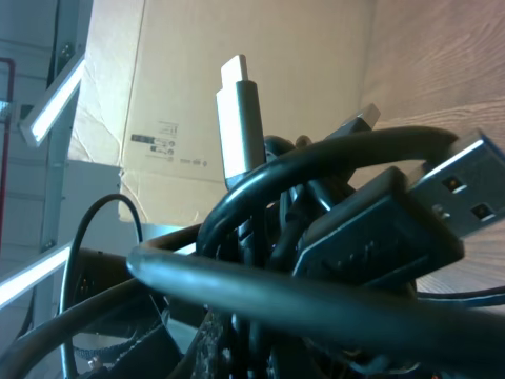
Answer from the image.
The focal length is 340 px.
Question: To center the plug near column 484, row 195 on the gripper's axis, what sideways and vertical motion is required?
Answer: 50 millimetres right, 38 millimetres up

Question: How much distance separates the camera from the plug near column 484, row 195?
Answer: 76 millimetres

